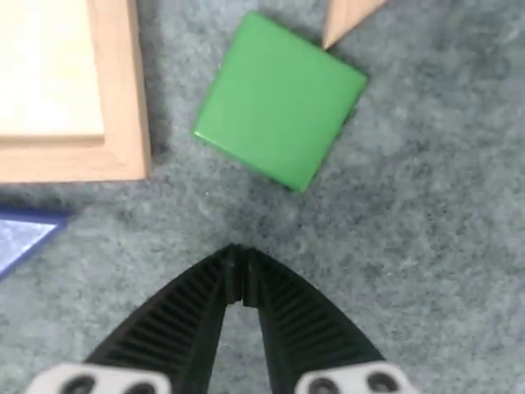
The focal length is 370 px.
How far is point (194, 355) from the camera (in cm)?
8.0
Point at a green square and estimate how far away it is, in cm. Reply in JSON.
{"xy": [278, 98], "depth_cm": 9.6}
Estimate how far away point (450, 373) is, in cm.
13.1
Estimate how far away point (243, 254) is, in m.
0.115
